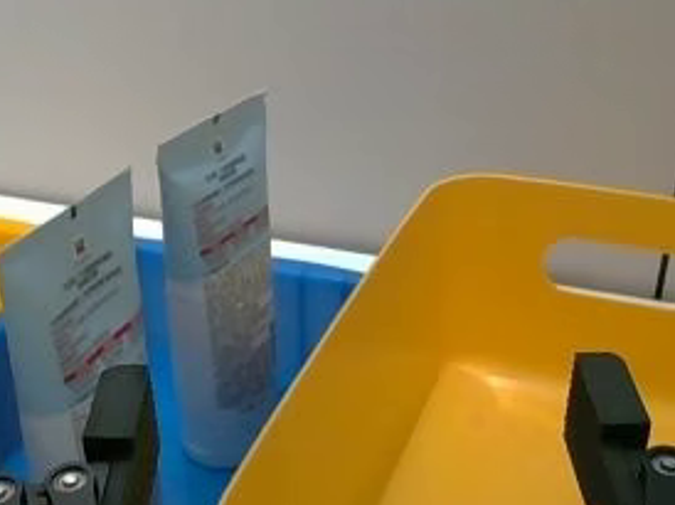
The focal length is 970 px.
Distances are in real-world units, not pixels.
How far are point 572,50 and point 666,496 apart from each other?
0.472m

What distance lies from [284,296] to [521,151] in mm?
204

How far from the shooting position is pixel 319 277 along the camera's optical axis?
50.3cm

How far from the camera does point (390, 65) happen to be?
62.2 cm

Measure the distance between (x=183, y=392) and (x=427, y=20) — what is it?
28.9 cm

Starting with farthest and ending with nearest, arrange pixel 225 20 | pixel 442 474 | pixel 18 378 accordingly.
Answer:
1. pixel 225 20
2. pixel 442 474
3. pixel 18 378

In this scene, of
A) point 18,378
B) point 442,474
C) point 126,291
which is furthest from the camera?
point 442,474

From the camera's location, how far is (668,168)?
0.603m

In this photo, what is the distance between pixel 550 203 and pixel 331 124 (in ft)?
0.673

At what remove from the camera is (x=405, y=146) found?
25.42 inches

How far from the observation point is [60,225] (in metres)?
0.315

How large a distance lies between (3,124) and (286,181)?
22.6 centimetres

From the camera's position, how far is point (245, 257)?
1.411 feet

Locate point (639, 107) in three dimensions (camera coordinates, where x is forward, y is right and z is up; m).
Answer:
(0.590, 0.182, 0.088)

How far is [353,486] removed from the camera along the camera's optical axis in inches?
16.90

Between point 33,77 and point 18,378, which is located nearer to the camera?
point 18,378

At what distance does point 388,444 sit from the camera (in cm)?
47.3

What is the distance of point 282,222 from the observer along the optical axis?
2.298ft

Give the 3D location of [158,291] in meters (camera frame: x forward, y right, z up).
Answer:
(0.540, -0.100, -0.022)

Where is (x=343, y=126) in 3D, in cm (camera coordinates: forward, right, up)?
(65.2, 0.4, 8.4)

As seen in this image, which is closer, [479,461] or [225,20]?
[479,461]

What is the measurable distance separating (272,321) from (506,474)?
139 mm
